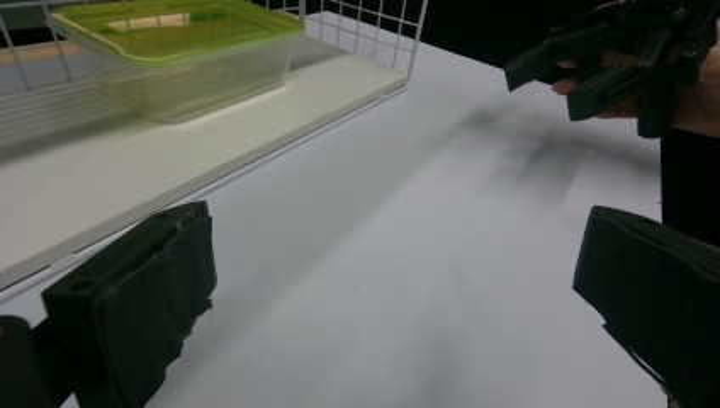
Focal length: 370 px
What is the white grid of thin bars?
A wire mesh panel
How far away does point 352,26 sit from the point where this was shot? In mm, please.
Approx. 546 millimeters.
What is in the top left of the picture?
A lidded plastic container
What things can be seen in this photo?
A clear container with a green lid, a white shelf with wire mesh, a white table, black gripper jaws, and a hand with a black device.
Which one is closer up, point 537,58 or the container at 182,55?
The container at 182,55.
Which of these is closer to the viewer: point 19,272 or point 666,28?
Point 19,272.
